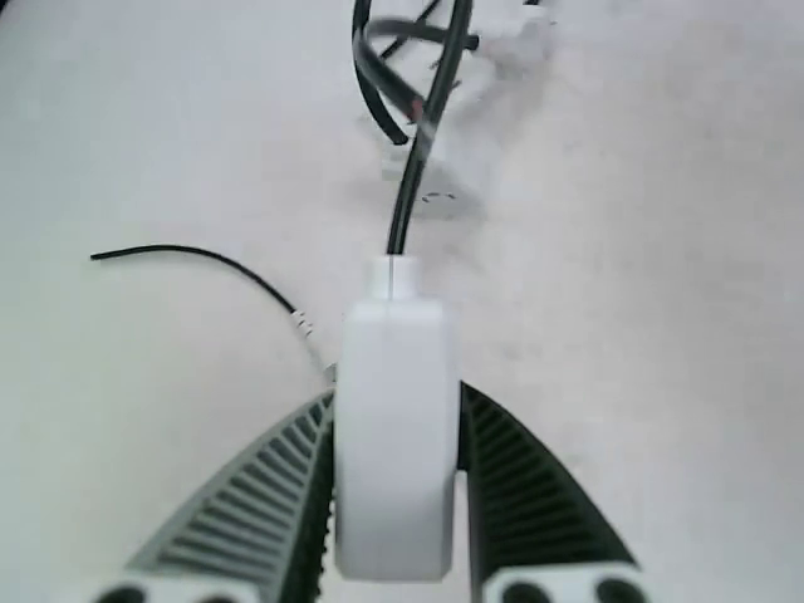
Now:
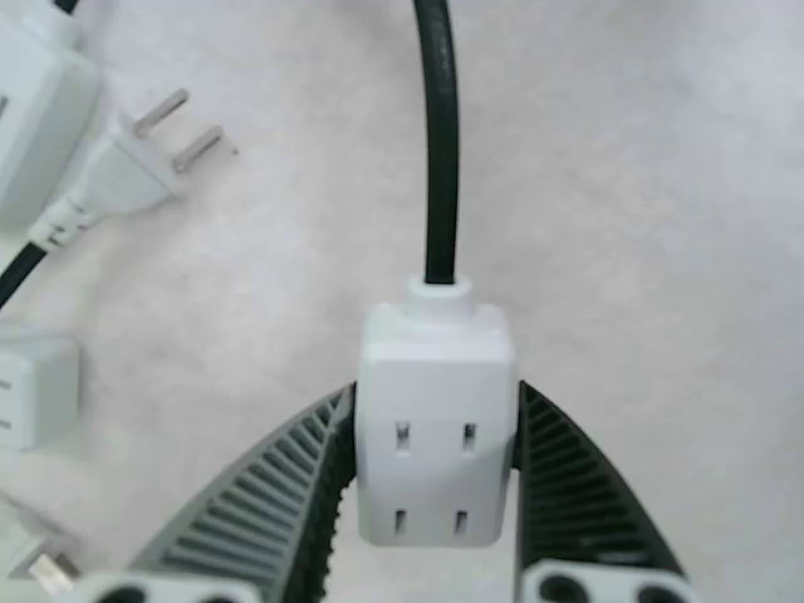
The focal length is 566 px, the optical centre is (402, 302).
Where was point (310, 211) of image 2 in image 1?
[606, 201]
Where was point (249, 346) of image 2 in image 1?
[530, 276]
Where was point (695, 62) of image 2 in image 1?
out of view
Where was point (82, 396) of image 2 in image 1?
hidden
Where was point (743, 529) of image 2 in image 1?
out of view
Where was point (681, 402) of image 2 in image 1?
out of view
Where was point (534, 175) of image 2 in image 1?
[765, 218]
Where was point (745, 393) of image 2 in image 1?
out of view
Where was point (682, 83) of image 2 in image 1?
out of view
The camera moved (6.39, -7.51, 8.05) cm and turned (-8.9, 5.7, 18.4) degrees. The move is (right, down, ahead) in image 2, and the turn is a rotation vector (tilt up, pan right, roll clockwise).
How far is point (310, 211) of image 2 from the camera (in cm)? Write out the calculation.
In image 1: (606, 201)
Lens distortion: small
With the camera's turn undone = (606, 201) rotated by (8.9, -5.7, -18.4) degrees = (497, 60)
Disparity in x = 497 - 310 = 187 px
Pixels from centre = 497 - 402 = 95 px
Depth = (focal length * move right - pixels from centre * move ahead) / disparity = (566 * 6.39 - 95 * 8.05) / 187 = (3616.74 - 764.75) / 187 = 2851.99 / 187 = 15.3 cm
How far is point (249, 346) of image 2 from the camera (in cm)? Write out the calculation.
In image 1: (530, 276)
Lens distortion: small
With the camera's turn undone = (530, 276) rotated by (8.9, -5.7, -18.4) degrees = (446, 158)
Disparity in x = 446 - 249 = 197 px
Pixels from centre = 446 - 402 = 44 px
Depth = (focal length * move right - pixels from centre * move ahead) / disparity = (566 * 6.39 - 44 * 8.05) / 197 = (3616.74 - 354.2) / 197 = 3262.54 / 197 = 16.6 cm
